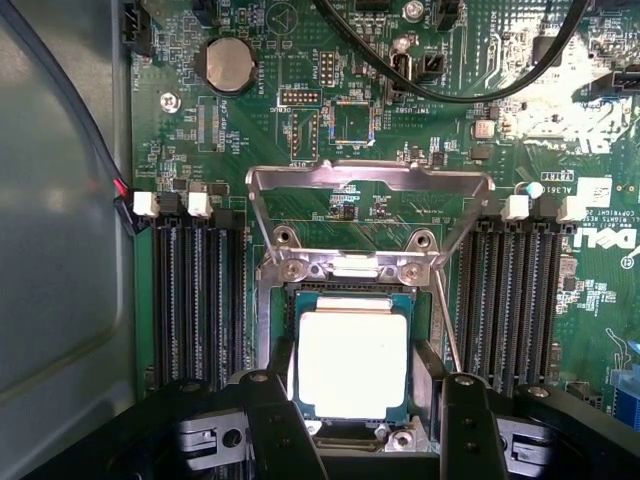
distant one of the spot at column 504, row 421, the cpu at column 353, row 359:
the cpu at column 353, row 359
the spot at column 561, row 369 distance to camera:
16.3 cm
shallower of the spot at column 467, row 292 and the spot at column 449, row 427:
the spot at column 449, row 427
the motherboard socket at column 350, row 282 camera depth:
15.7 cm
the spot at column 483, row 369 z-depth:
16.0 cm
measured depth of the spot at column 478, row 233:
15.3 cm
